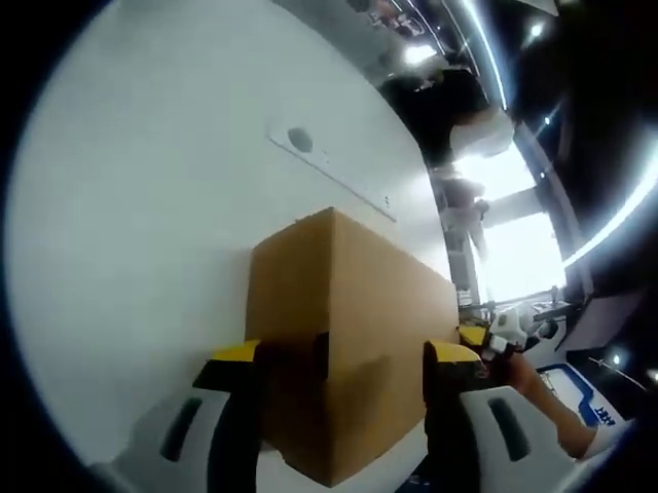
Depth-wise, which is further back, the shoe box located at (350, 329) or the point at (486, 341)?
point at (486, 341)
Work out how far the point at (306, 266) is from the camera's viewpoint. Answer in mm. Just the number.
114
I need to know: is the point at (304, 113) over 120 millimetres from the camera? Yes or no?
yes
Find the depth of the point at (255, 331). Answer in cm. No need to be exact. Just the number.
13
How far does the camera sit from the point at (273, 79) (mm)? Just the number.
238
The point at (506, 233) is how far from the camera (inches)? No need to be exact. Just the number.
137
